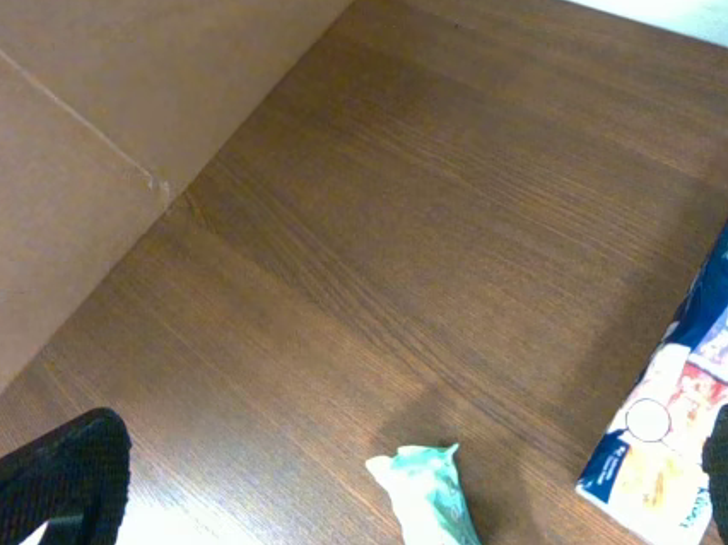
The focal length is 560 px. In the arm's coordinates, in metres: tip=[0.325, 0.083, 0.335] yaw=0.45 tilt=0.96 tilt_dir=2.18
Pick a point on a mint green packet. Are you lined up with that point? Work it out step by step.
Mint green packet: at (416, 477)
Going straight down, the gripper lands at: (539, 510)
Gap right in the picture ≈ -0.080 m
Gap up in the picture ≈ 0.019 m
Picture right, in the arm's axes = (cos(yaw), sin(yaw)) = (cos(0.45), sin(0.45)) = (0.900, 0.435)
Picture up, in the arm's axes = (-sin(yaw), cos(yaw)) = (-0.435, 0.900)
Move = gap right × picture right + gap up × picture up = -0.080 × (0.900, 0.435) + 0.019 × (-0.435, 0.900) = (-0.080, -0.018) m
Target = tip + move = (0.325, 0.083) + (-0.080, -0.018) = (0.245, 0.065) m
Length of the move = √((-0.080)² + (-0.018)²) = 0.082 m
Lined up (within 0.02 m)? 0.082 ≥ 0.02, so no
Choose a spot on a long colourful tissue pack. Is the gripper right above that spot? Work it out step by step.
Long colourful tissue pack: at (716, 359)
Going straight down, the gripper lands at: (539, 510)
Gap right in the picture ≈ 0.122 m
Gap up in the picture ≈ 0.085 m
Picture right, in the arm's axes = (cos(yaw), sin(yaw)) = (cos(0.45), sin(0.45)) = (0.900, 0.435)
Picture up, in the arm's axes = (-sin(yaw), cos(yaw)) = (-0.435, 0.900)
Move = gap right × picture right + gap up × picture up = 0.122 × (0.900, 0.435) + 0.085 × (-0.435, 0.900) = (0.073, 0.130) m
Target = tip + move = (0.325, 0.083) + (0.073, 0.130) = (0.398, 0.213) m
Length of the move = √(0.073² + 0.130²) = 0.149 m
Lined up (within 0.02 m)? 0.149 ≥ 0.02, so no
